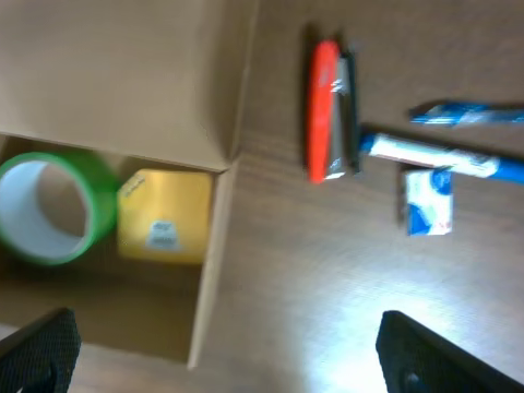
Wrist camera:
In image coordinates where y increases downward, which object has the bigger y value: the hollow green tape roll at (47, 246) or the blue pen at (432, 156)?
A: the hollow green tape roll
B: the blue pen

A

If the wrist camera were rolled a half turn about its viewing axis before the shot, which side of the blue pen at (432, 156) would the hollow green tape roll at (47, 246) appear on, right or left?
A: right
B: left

A

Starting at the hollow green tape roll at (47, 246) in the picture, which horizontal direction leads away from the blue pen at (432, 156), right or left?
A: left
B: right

A

